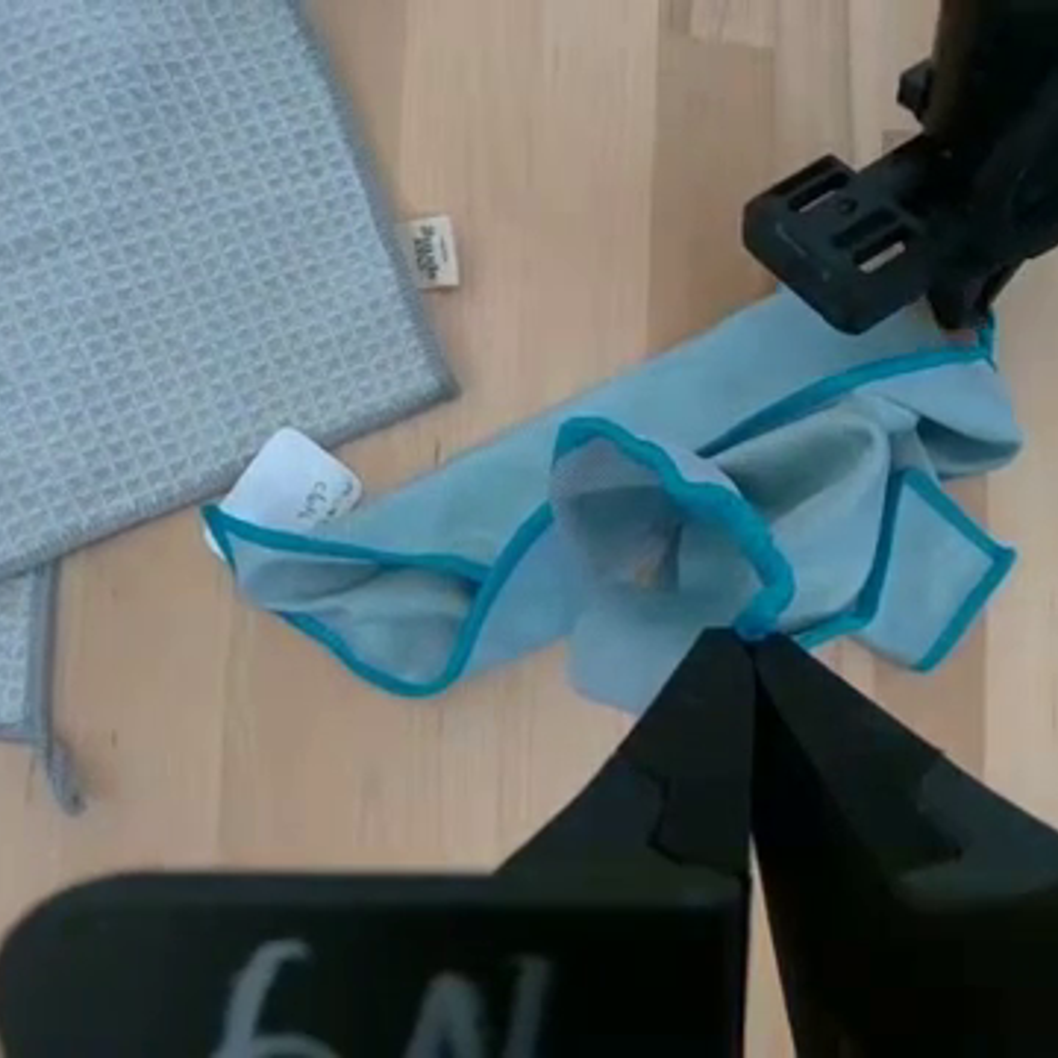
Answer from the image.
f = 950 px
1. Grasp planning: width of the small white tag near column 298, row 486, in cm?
The estimated width of the small white tag near column 298, row 486 is 3.1 centimeters.
